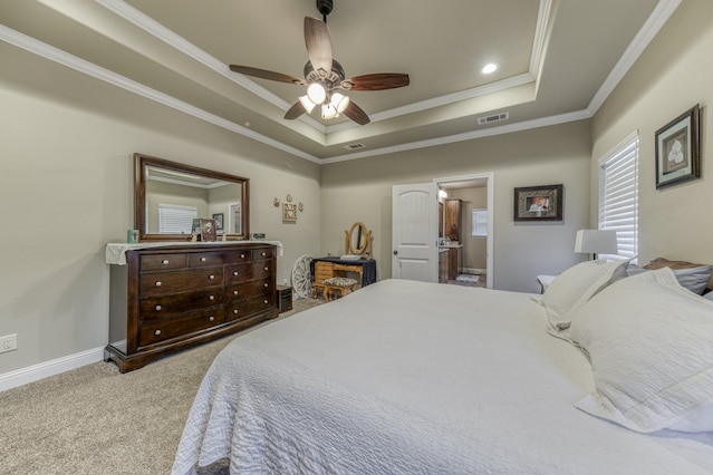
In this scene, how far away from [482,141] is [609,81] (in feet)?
4.87

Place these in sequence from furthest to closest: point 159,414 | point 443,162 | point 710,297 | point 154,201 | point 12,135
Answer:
point 443,162, point 154,201, point 12,135, point 159,414, point 710,297

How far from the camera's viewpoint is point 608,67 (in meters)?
2.45

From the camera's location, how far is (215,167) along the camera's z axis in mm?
3547

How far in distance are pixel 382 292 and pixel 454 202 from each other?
20.0 ft

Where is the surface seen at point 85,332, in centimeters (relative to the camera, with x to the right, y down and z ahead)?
(-248, 87, 248)

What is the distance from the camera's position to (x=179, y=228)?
10.2 feet

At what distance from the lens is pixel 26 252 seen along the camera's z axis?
218cm

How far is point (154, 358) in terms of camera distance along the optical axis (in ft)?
8.14

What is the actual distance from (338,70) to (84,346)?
11.0 feet

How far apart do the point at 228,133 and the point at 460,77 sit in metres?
3.04

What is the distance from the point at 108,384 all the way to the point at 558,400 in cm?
297

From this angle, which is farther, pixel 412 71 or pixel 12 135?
pixel 412 71

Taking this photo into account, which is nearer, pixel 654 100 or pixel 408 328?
pixel 408 328

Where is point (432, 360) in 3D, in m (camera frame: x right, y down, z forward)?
(0.30, 0.49, 1.08)

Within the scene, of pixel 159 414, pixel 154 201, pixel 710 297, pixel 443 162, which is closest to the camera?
pixel 710 297

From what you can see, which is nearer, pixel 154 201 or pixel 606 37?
pixel 606 37

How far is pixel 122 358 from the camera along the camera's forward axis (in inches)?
91.3

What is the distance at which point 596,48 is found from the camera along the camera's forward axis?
2210mm

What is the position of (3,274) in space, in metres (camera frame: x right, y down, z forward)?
(-2.72, 0.29, 2.09)

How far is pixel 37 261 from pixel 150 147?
55.1 inches

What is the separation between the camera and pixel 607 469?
586mm

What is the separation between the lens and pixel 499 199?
387cm
